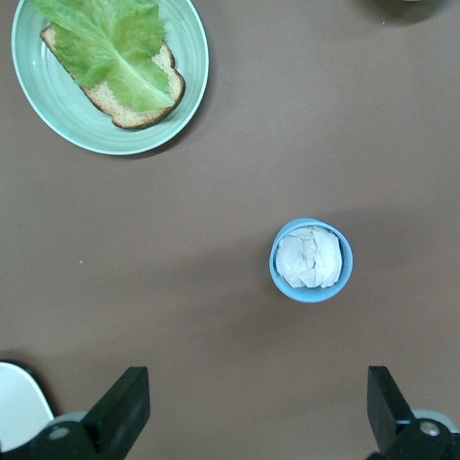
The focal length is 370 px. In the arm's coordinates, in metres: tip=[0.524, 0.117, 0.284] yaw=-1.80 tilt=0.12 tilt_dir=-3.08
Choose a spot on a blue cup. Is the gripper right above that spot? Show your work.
Blue cup: pixel (302, 294)
Going straight down, the gripper lands at: (266, 238)
Offset right in the image ≈ 0.036 m
Offset up in the image ≈ -0.039 m
Image right, in the arm's axes = (cos(yaw), sin(yaw)) = (cos(-1.80), sin(-1.80)) = (-0.227, -0.974)
Image up, in the arm's axes = (-sin(yaw), cos(yaw)) = (0.974, -0.227)
Move = offset right × image right + offset up × image up = 0.036 × (-0.227, -0.974) + (-0.039) × (0.974, -0.227) = (-0.046, -0.026) m
Goal = tip + move = (0.524, 0.117) + (-0.046, -0.026) = (0.478, 0.091) m
Distance to move = √((-0.046)² + (-0.026)²) = 0.053 m
Lined up (within 0.02 m)? 0.053 ≥ 0.02, so no
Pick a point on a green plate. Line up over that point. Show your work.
Green plate: pixel (57, 100)
Going straight down, the gripper lands at: (266, 238)
Offset right in the image ≈ -0.221 m
Offset up in the image ≈ 0.161 m
Image right, in the arm's axes = (cos(yaw), sin(yaw)) = (cos(-1.80), sin(-1.80)) = (-0.227, -0.974)
Image up, in the arm's axes = (-sin(yaw), cos(yaw)) = (0.974, -0.227)
Move = offset right × image right + offset up × image up = -0.221 × (-0.227, -0.974) + 0.161 × (0.974, -0.227) = (0.207, 0.179) m
Goal = tip + move = (0.524, 0.117) + (0.207, 0.179) = (0.731, 0.296) m
Distance to move = √(0.207² + 0.179²) = 0.274 m
Lined up before the move (within 0.02 m)? 0.274 ≥ 0.02, so no
